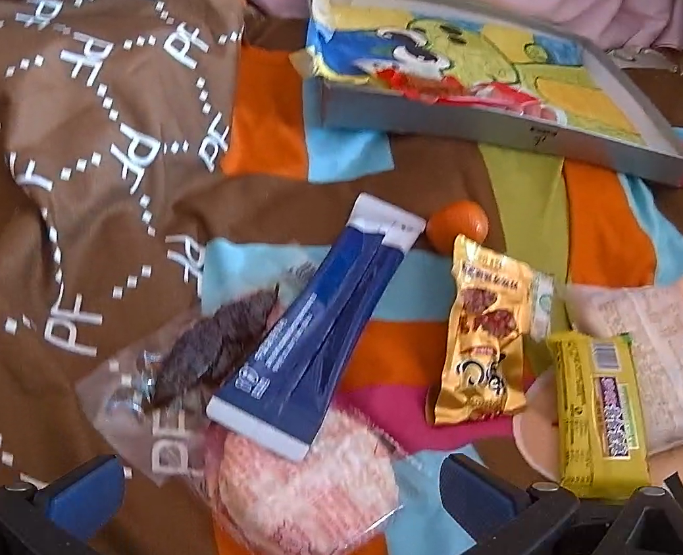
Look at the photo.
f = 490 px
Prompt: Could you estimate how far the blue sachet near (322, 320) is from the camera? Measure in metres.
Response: Somewhere near 0.228 metres.

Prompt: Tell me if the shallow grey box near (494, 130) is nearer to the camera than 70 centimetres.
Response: Yes.

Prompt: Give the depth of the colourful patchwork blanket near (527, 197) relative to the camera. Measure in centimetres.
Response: The colourful patchwork blanket near (527, 197) sits about 33.9 centimetres away.

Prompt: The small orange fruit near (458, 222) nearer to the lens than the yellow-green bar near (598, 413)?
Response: No.

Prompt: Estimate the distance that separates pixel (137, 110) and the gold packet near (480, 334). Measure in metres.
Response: Best guess: 0.222 metres.

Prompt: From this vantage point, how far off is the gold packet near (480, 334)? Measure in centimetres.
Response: The camera is 25.8 centimetres from the gold packet near (480, 334).

